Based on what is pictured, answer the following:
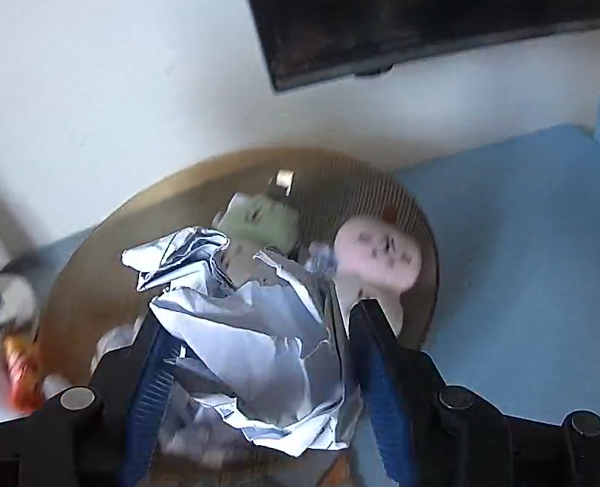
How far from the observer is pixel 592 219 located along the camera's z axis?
335 mm

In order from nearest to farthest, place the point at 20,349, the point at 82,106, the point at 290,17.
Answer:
the point at 290,17, the point at 20,349, the point at 82,106

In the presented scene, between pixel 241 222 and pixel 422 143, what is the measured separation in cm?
22.2

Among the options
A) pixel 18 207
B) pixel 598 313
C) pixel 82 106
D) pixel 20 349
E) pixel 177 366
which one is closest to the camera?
pixel 177 366

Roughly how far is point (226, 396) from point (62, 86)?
32.3 centimetres

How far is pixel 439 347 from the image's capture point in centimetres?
29.2

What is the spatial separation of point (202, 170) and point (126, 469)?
329 mm

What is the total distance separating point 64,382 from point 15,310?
0.558 ft

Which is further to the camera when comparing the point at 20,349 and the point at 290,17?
the point at 20,349

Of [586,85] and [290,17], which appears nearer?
[290,17]

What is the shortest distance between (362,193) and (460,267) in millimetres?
97

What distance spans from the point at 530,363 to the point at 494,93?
0.856 ft

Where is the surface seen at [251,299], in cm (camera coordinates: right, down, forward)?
(-1.2, 1.4, 11.3)

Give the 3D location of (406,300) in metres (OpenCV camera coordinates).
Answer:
(0.062, 0.034, 0.258)

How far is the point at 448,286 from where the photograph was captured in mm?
326

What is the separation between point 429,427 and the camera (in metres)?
0.075

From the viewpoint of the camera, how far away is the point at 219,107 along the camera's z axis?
1.192 feet

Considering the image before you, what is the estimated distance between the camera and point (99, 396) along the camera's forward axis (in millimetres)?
76

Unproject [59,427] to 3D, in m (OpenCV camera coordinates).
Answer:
(-0.040, 0.033, 0.066)

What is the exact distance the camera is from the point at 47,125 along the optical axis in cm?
34.3

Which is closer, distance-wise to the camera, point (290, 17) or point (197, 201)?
point (290, 17)

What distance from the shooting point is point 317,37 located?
23.8 centimetres

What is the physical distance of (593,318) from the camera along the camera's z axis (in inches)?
10.72
